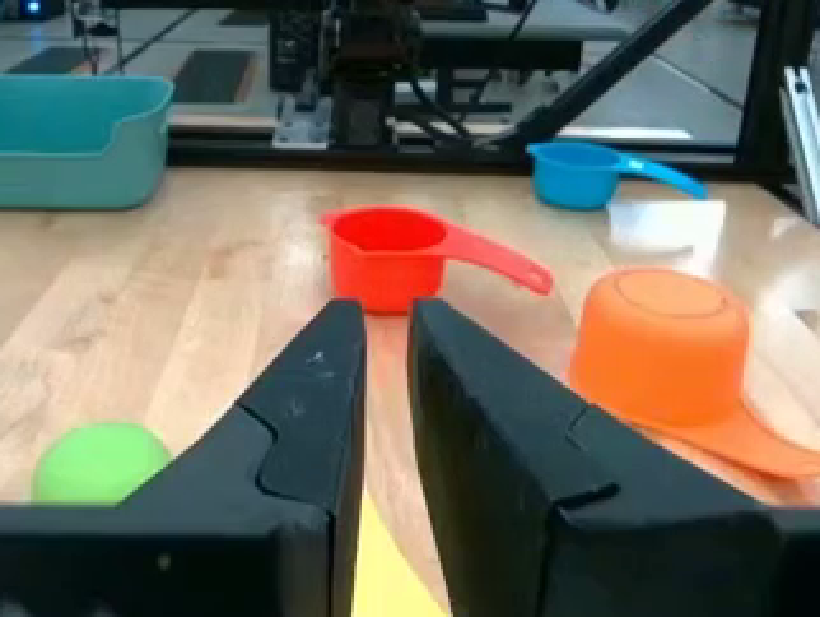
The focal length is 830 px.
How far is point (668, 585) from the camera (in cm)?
4.2
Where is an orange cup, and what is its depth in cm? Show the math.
Location: (658, 358)
Endpoints: (691, 444), (744, 306)
Size in the image = sqrt((744 - 691)^2 + (444 - 306)^2) = 148 px
Actual size: about 7.0 cm
Distance = focal length * actual size / size in the image = 830 * 7.0 / 148 = 39.3 cm
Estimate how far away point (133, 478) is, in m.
0.320
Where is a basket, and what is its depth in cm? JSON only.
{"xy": [92, 154], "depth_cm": 63.1}
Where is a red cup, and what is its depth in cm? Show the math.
Location: (393, 230)
Endpoints: (329, 260), (533, 260)
Size in the image = 533 - 329 = 204 px
Actual size: about 12.2 cm
Distance = focal length * actual size / size in the image = 830 * 12.2 / 204 = 49.6 cm
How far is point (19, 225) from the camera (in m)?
0.625
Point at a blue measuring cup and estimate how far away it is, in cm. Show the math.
Location: (579, 169)
Endpoints: (533, 174), (683, 174)
Size in the image = 683 - 533 = 150 px
Actual size: about 11.6 cm
Distance = focal length * actual size / size in the image = 830 * 11.6 / 150 = 64.2 cm
